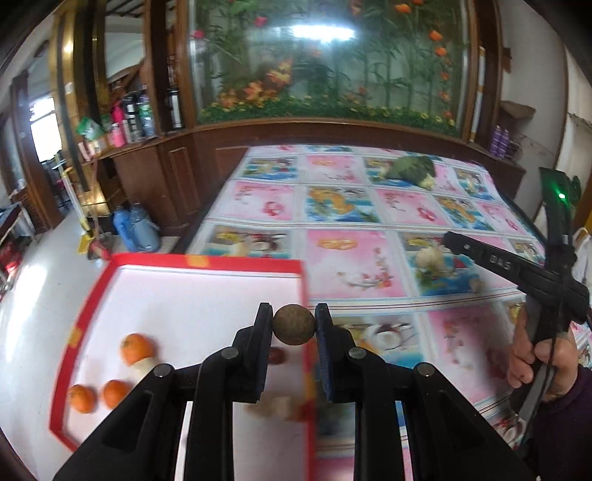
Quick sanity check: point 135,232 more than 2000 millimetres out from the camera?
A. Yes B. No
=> B
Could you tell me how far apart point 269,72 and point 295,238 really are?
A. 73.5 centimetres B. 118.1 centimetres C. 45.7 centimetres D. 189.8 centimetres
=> B
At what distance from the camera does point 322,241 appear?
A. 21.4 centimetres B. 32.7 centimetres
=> B
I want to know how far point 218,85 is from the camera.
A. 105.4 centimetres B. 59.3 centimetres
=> A
